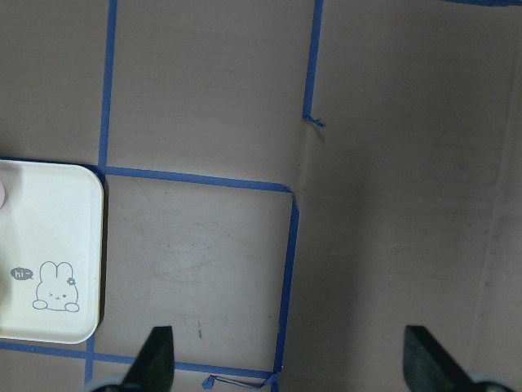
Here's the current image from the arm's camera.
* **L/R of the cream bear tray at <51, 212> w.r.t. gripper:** Left.
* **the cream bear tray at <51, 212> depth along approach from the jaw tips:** 31 cm.
